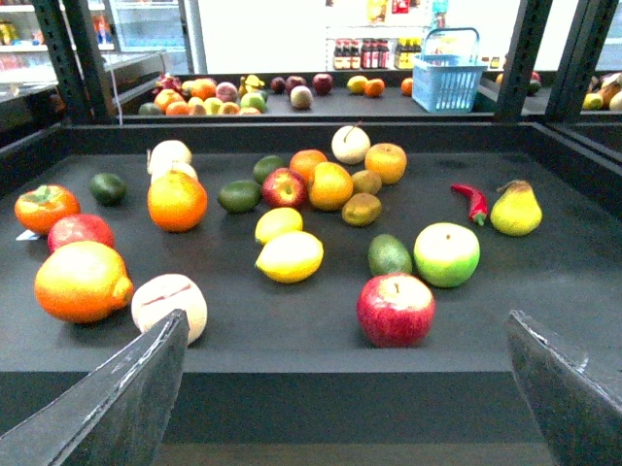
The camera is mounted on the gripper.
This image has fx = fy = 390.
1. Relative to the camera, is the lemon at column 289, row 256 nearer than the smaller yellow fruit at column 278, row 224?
Yes.
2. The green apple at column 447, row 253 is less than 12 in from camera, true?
No.
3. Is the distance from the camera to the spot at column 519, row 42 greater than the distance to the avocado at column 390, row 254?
Yes.
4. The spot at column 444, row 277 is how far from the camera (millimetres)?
502 mm.
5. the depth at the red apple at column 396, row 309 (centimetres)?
39.2 cm.
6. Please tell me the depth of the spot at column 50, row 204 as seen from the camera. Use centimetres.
62.6 cm.
